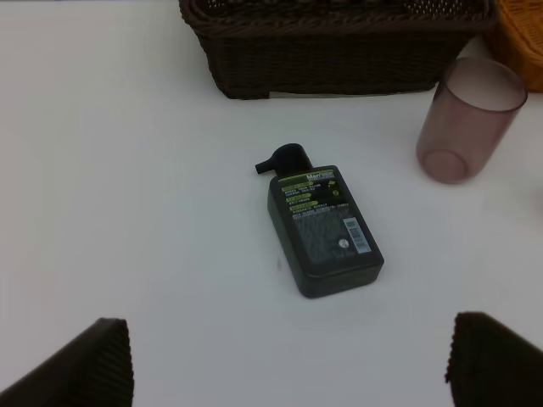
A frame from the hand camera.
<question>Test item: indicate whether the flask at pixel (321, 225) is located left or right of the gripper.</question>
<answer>That's right.</answer>
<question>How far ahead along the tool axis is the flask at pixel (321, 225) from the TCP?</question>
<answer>Around 25.7 centimetres forward.</answer>
